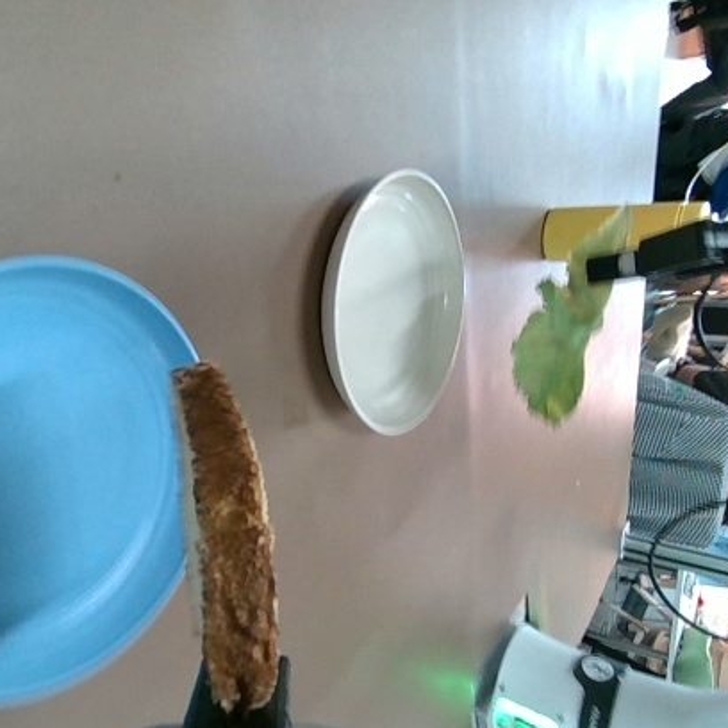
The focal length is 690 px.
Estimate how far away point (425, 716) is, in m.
0.770
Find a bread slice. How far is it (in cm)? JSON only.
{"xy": [225, 507], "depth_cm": 13.4}
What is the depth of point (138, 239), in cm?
36.3
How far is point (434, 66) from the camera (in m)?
0.575
